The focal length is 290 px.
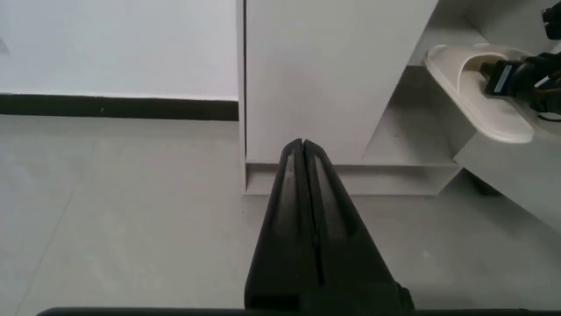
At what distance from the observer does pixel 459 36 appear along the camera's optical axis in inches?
19.97

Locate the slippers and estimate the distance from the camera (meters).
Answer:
(478, 83), 0.353 meters

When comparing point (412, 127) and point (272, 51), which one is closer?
point (272, 51)

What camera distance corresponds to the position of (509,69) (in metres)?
0.309

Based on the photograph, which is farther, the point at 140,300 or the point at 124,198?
the point at 124,198

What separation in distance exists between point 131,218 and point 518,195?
0.733 metres

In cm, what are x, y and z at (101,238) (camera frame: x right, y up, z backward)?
(-33.8, -14.7, -54.2)

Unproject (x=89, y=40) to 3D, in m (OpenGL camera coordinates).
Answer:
(-0.383, 0.247, -0.577)

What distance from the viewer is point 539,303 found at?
0.552 meters

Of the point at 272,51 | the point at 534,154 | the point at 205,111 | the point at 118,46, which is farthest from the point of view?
the point at 205,111

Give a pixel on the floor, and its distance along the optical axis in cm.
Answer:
[131,219], 57.0 cm

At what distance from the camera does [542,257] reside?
0.616m

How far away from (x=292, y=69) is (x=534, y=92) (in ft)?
0.898

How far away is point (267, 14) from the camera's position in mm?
325

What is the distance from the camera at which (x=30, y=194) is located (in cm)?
58.0

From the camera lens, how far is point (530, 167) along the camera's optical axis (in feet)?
1.508

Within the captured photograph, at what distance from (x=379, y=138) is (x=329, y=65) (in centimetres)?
26.6

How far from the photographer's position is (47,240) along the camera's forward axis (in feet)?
1.740

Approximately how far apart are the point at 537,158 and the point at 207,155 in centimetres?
62.8
